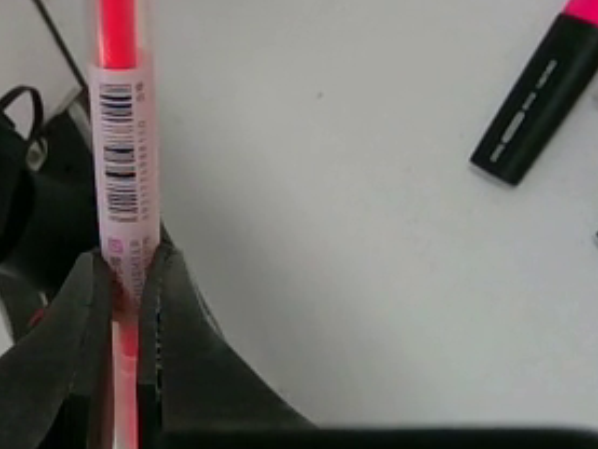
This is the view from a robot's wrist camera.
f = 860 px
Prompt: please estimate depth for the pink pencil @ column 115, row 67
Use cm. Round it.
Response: 12

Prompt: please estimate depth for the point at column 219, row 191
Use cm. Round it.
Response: 47

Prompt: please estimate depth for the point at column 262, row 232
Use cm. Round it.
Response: 45

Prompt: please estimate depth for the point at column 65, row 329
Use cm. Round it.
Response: 10

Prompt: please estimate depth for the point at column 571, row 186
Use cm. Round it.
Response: 36

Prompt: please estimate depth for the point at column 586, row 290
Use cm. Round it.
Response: 35

